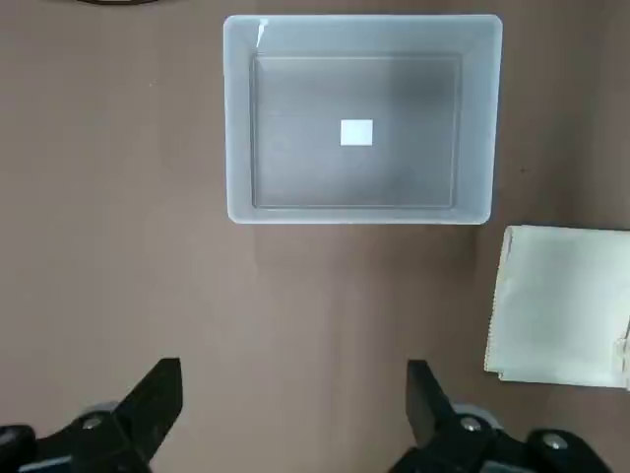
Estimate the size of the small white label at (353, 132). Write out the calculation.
Real size ~ 4.6 cm
Edges: (341, 132), (372, 132)
Size in the image = 372 - 341 = 31 px
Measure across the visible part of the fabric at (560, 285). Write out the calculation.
Real size ~ 23.8 cm
Edges: (555, 382), (564, 229)
Size in the image = sqrt((564 - 555)**2 + (382 - 229)**2) = 153 px
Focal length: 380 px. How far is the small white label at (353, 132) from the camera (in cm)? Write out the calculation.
Depth = focal length * real size / size in the image = 380 * 4.6 / 31 = 56.4 cm
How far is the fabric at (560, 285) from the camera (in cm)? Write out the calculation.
Depth = focal length * real size / size in the image = 380 * 23.8 / 153 = 59.1 cm
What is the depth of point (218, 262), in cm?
58.2
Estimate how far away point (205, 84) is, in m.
0.545
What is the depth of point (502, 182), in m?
0.559
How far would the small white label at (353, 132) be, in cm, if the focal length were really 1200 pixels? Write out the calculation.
Depth = focal length * real size / size in the image = 1200 * 4.6 / 31 = 178.1 cm
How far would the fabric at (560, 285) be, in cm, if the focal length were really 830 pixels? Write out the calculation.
Depth = focal length * real size / size in the image = 830 * 23.8 / 153 = 129.1 cm
